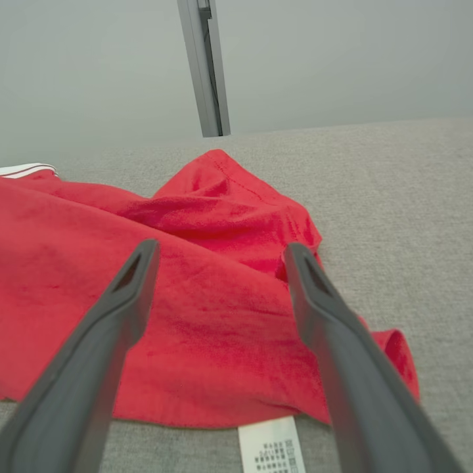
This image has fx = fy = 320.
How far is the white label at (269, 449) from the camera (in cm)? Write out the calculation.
True span ≈ 2.5 cm
Edge pixels: (241, 455), (299, 444)
Apparent span = √((299 - 241)² + (455 - 444)²) = 59 px
Depth = focal length × true span / apparent span = 320 × 2.5 / 59 = 13.6 cm
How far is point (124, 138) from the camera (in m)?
0.725
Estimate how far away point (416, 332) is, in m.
0.164
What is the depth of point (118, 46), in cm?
61.0
